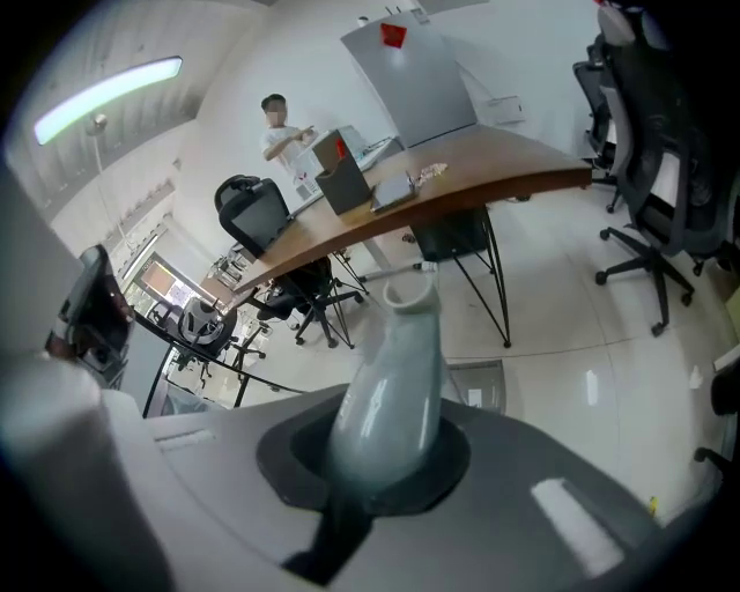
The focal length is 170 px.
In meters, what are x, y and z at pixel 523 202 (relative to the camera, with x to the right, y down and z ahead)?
(1.246, -0.771, 1.054)

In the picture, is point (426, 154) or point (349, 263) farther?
point (349, 263)

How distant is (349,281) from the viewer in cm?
158.1

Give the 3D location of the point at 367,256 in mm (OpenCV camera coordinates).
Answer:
(-41, -392, 1655)

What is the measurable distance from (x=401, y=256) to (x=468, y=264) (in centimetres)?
53.3

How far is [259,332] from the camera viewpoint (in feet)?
6.01

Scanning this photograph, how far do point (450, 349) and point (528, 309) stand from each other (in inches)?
17.41

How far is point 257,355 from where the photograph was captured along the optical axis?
1.65m

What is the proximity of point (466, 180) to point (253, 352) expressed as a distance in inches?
79.40

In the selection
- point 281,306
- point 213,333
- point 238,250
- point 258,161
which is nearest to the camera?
point 281,306

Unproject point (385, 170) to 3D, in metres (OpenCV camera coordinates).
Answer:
(0.044, -0.387, 0.465)

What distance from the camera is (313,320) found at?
1487 mm

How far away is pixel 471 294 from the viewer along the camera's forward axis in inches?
35.18

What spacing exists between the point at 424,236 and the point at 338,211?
82.0 cm

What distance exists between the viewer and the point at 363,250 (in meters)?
1.75

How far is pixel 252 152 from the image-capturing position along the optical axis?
4.970 ft

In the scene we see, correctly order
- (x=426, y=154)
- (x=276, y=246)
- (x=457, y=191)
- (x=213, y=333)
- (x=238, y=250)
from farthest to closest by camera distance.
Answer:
(x=238, y=250), (x=213, y=333), (x=276, y=246), (x=426, y=154), (x=457, y=191)

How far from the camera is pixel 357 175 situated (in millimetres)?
320

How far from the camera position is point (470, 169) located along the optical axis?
209 millimetres

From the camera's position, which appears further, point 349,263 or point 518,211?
point 349,263

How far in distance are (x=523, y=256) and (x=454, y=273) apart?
0.44 m

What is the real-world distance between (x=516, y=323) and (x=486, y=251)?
0.53m

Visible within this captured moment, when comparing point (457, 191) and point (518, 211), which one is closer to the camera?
point (457, 191)
